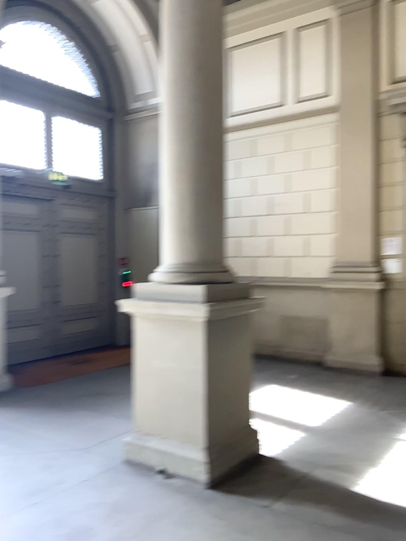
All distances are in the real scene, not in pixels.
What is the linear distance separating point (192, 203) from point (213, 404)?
155 cm

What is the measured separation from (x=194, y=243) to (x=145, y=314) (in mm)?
687

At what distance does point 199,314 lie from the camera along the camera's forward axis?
373 cm

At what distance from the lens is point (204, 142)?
154 inches

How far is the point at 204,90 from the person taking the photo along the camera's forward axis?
12.8ft

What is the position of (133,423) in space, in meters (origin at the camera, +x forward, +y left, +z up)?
(4.16, 0.57, -1.26)

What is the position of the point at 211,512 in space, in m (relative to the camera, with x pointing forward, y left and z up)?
(3.24, -0.05, -1.55)

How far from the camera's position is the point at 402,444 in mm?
4390

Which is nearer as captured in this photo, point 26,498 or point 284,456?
point 26,498

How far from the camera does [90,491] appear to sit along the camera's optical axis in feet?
11.6

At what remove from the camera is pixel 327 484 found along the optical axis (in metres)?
3.66

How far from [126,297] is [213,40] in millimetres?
2147

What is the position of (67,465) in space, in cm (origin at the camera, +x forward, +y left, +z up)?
(397, 107, -154)

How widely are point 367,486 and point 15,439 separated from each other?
2.97 m

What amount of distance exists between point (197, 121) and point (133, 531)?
2885 millimetres

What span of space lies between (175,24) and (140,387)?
2.91 meters

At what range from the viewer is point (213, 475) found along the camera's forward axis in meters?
3.68

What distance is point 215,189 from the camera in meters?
3.95

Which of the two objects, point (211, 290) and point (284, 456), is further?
point (284, 456)

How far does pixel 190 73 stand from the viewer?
391 cm
